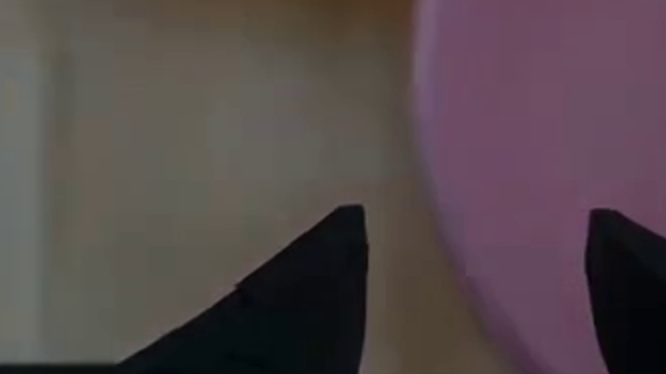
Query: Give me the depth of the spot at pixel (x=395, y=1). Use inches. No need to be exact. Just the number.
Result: 7
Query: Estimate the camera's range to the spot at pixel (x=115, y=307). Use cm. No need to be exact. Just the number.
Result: 17
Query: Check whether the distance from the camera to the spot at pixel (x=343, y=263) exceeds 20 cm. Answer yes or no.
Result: no
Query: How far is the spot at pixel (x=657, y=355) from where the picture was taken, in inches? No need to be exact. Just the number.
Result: 3
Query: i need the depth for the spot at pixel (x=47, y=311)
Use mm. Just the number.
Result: 169
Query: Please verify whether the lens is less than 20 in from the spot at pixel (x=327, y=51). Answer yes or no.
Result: yes
